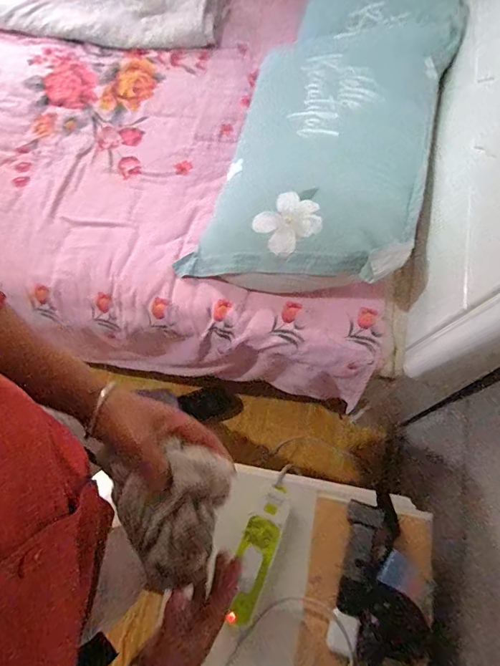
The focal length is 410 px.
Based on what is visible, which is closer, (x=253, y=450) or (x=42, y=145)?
(x=42, y=145)

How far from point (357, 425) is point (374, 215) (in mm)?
693

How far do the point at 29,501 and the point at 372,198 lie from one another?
64.5 centimetres

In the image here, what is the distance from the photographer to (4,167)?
1001 millimetres

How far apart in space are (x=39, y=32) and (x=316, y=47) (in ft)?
2.679

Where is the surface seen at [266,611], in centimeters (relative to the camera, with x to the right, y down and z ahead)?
(2.6, 43.0, 62.9)

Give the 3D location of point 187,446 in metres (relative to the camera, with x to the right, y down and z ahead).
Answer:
(-0.059, 0.108, 0.387)

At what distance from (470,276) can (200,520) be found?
48.5 cm

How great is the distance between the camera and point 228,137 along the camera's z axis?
3.283 ft

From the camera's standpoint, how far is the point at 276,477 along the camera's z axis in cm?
68.9

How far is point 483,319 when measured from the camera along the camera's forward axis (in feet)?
1.705

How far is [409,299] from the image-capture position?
747mm

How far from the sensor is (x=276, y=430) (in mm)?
1221

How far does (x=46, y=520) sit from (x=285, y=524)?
40.1 centimetres

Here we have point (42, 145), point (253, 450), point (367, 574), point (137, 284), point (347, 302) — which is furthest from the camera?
point (253, 450)

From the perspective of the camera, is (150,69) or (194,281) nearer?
(194,281)

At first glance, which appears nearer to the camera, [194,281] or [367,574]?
[367,574]

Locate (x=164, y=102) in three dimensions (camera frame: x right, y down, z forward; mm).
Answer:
(-225, -608, 1074)

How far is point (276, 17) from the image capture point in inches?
45.64

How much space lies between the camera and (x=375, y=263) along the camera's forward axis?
63.4 cm

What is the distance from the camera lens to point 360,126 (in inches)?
30.30

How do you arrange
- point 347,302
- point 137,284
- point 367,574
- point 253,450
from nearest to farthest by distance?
point 367,574 < point 347,302 < point 137,284 < point 253,450

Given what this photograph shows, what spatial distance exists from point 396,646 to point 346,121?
2.855 ft
